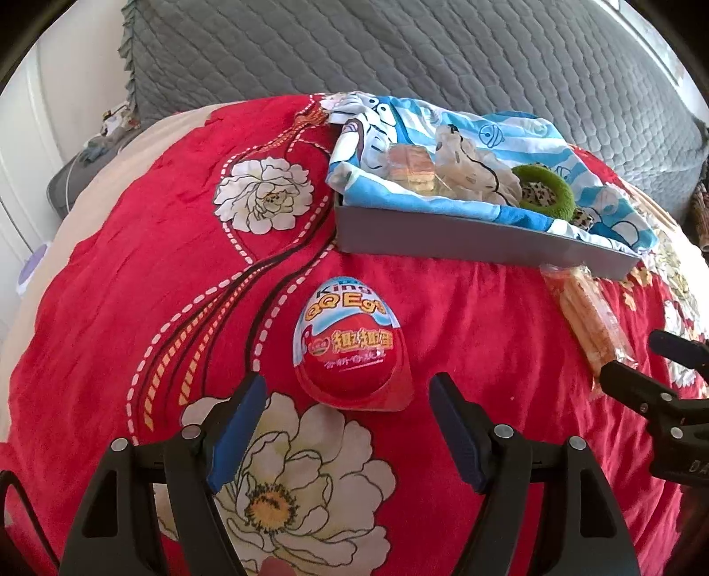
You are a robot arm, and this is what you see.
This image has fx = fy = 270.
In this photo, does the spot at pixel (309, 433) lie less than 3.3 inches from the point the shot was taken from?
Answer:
No.
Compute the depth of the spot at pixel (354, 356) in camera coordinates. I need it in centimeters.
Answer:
About 10.8 centimeters from the camera.
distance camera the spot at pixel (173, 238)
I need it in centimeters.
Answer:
About 16.5 centimeters from the camera.
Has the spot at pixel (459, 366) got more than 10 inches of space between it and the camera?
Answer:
No.
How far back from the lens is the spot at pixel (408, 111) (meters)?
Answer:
Roughly 0.266 meters from the viewpoint.
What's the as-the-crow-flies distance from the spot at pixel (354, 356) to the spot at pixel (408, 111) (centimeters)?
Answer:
About 30.6 centimeters apart.
